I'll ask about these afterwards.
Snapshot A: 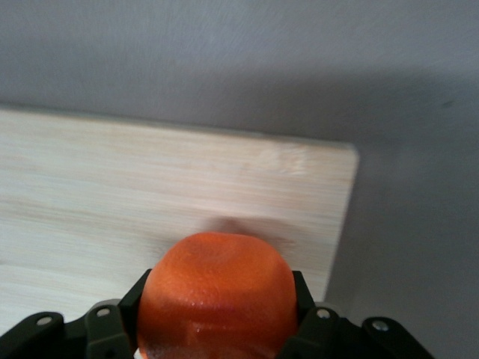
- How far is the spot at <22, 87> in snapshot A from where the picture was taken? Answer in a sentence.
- The depth at the spot at <22, 87> in snapshot A is 0.164 meters.
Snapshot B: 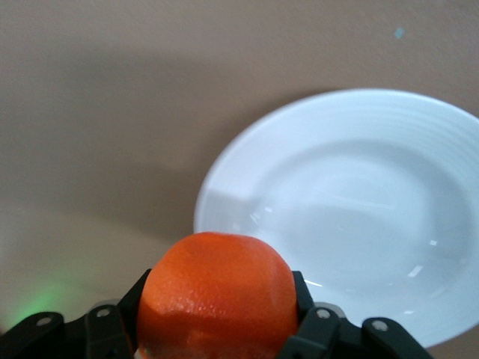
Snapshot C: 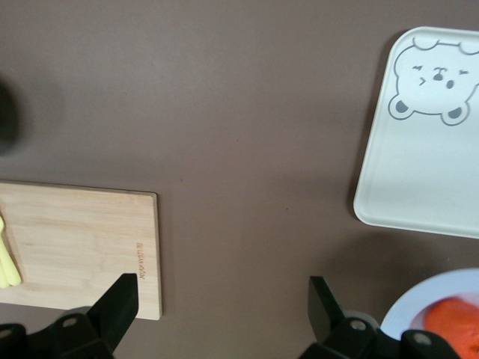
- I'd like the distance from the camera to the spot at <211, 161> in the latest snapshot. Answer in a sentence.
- The spot at <211, 161> in the latest snapshot appears at a camera distance of 0.433 meters.
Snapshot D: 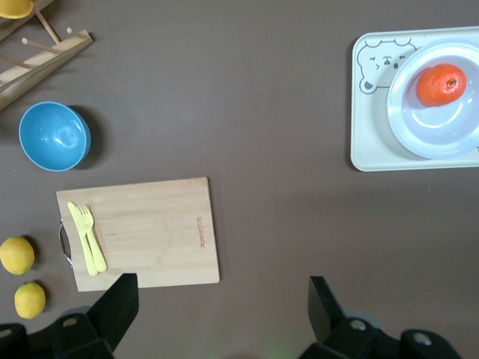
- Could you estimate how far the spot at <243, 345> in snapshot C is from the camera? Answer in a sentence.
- The camera is separated from the spot at <243, 345> in snapshot C by 0.535 meters.
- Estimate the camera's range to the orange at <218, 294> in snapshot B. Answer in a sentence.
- Measured from the camera, the orange at <218, 294> in snapshot B is 0.110 meters away.
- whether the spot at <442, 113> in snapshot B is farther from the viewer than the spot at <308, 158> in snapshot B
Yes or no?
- no
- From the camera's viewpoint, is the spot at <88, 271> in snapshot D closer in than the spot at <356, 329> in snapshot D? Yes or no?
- no
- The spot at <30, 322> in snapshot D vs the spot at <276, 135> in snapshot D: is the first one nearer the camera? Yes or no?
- no
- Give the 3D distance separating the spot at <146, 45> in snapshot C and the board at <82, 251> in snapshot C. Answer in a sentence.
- The actual distance between the spot at <146, 45> in snapshot C and the board at <82, 251> in snapshot C is close to 0.344 meters.
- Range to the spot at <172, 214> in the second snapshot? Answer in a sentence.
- The spot at <172, 214> in the second snapshot has a depth from the camera of 0.256 meters.
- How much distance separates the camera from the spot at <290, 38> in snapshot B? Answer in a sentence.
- Measured from the camera, the spot at <290, 38> in snapshot B is 0.184 meters away.
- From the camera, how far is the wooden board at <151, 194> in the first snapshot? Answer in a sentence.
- The camera is separated from the wooden board at <151, 194> in the first snapshot by 0.163 meters.
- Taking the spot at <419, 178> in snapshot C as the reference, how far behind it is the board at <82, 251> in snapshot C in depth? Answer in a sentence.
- The difference in camera distance, the board at <82, 251> in snapshot C minus the spot at <419, 178> in snapshot C, is 0.072 meters.
